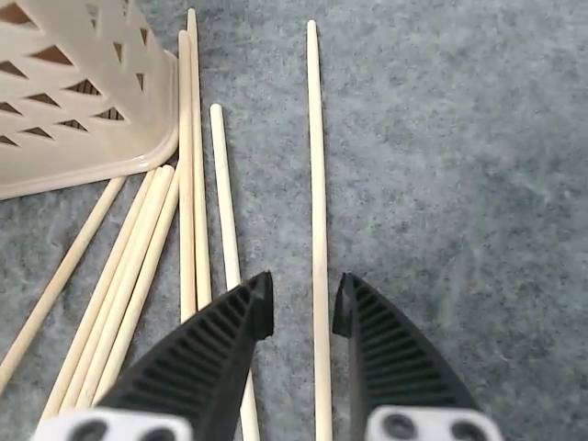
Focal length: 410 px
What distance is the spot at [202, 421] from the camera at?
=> about 7.6 centimeters
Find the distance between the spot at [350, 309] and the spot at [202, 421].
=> about 5.4 centimeters
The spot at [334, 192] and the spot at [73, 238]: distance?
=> about 12.3 centimeters
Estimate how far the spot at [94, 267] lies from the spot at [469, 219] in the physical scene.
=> about 16.3 centimeters
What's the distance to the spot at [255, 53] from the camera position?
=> about 21.4 centimeters
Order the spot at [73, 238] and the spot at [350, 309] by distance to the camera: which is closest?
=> the spot at [350, 309]
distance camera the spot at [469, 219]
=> about 16.5 centimeters
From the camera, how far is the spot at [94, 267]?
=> about 18.7 centimeters
